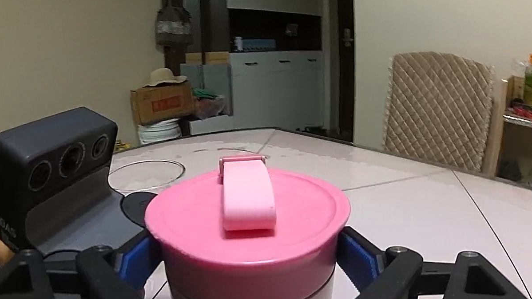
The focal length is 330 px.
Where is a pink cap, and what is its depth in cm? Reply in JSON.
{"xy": [238, 271], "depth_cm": 10.6}
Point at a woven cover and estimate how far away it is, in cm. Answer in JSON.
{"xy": [438, 113], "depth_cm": 105.7}
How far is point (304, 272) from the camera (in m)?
0.112
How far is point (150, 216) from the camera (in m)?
0.134
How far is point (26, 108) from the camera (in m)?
1.836
